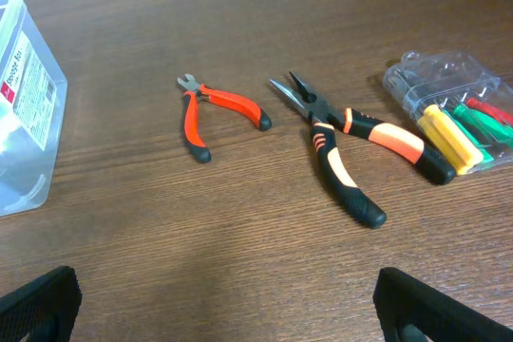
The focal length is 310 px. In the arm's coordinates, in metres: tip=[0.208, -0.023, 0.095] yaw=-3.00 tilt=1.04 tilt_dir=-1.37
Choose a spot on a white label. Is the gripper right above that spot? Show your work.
White label: pixel (28, 91)
Spot straight below the gripper: (246, 332)
Error right in the image ≈ -0.168 m
Error up in the image ≈ 0.168 m
Image right, in the arm's axes = (cos(yaw), sin(yaw)) = (cos(-3.00), sin(-3.00)) = (-0.990, -0.141)
Image up, in the arm's axes = (-sin(yaw), cos(yaw)) = (0.141, -0.990)
Move = error right · image right + error up · image up = -0.168 · (-0.990, -0.141) + 0.168 · (0.141, -0.990) = (0.190, -0.143) m
Goal = tip + move = (0.208, -0.023) + (0.190, -0.143) = (0.398, -0.166) m
Distance to move = √(0.190² + (-0.143)²) = 0.238 m
Lined up (within 0.02 m)? 0.238 ≥ 0.02, so no
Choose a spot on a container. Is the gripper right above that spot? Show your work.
Container: pixel (467, 110)
Spot straight below the gripper: (246, 332)
Error right in the image ≈ 0.178 m
Error up in the image ≈ 0.147 m
Image right, in the arm's axes = (cos(yaw), sin(yaw)) = (cos(-3.00), sin(-3.00)) = (-0.990, -0.141)
Image up, in the arm's axes = (-sin(yaw), cos(yaw)) = (0.141, -0.990)
Move = error right · image right + error up · image up = 0.178 · (-0.990, -0.141) + 0.147 · (0.141, -0.990) = (-0.155, -0.171) m
Goal = tip + move = (0.208, -0.023) + (-0.155, -0.171) = (0.053, -0.194) m
Distance to move = √((-0.155)² + (-0.171)²) = 0.231 m
Lined up (within 0.02 m)? 0.231 ≥ 0.02, so no
